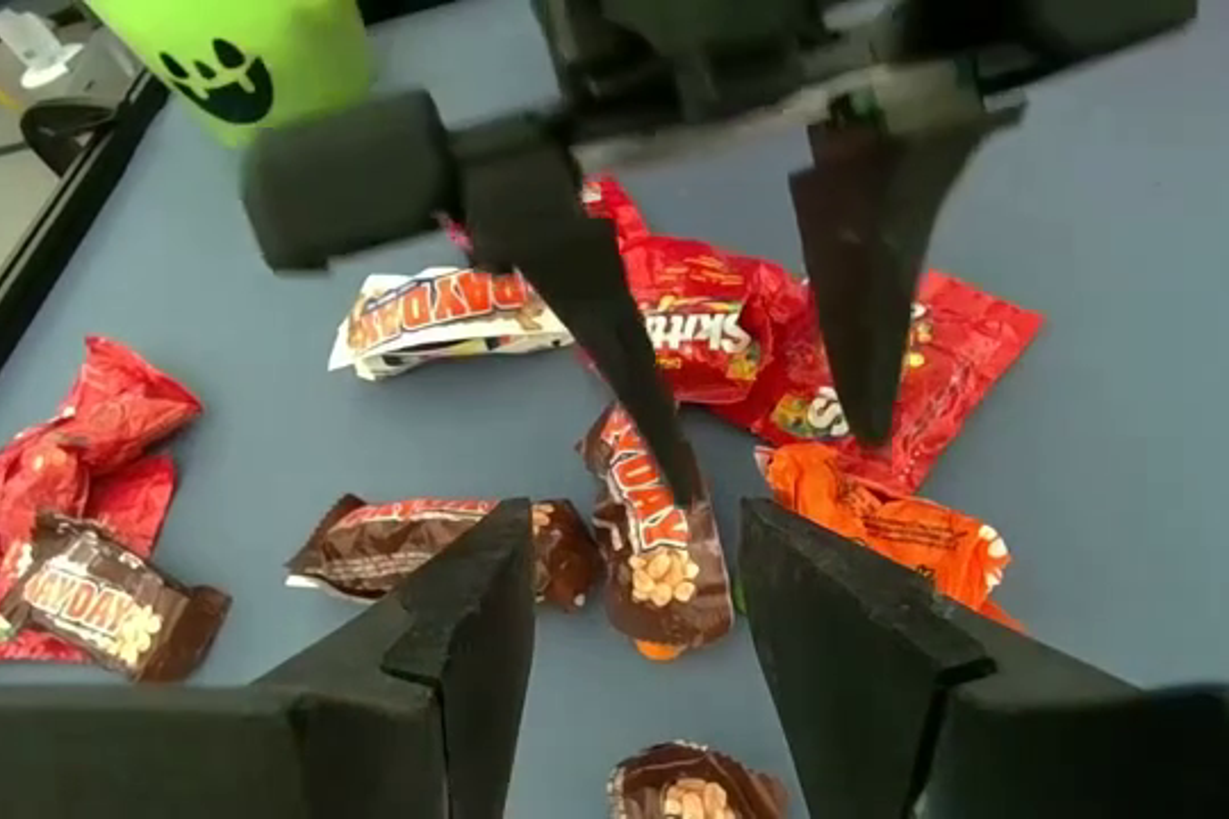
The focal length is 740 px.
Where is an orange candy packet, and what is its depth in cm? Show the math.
Position in the image: (941, 542)
Edge pixels: (765, 448), (1000, 579)
Span in pixels = √((1000 - 765)² + (579 - 448)²) = 269 px
True span ≈ 6.4 cm
Depth = focal length · true span / span in pixels = 740 · 6.4 / 269 = 17.6 cm
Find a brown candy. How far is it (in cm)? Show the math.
Position in the image: (679, 783)
Edge pixels: (611, 779), (774, 779)
Span in pixels = 774 - 611 = 163 px
True span ≈ 3.9 cm
Depth = focal length · true span / span in pixels = 740 · 3.9 / 163 = 17.7 cm
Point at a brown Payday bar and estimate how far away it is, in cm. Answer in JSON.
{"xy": [142, 622], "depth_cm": 23.9}
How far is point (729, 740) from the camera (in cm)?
18.9
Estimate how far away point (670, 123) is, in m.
0.15
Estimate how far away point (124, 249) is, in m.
0.41
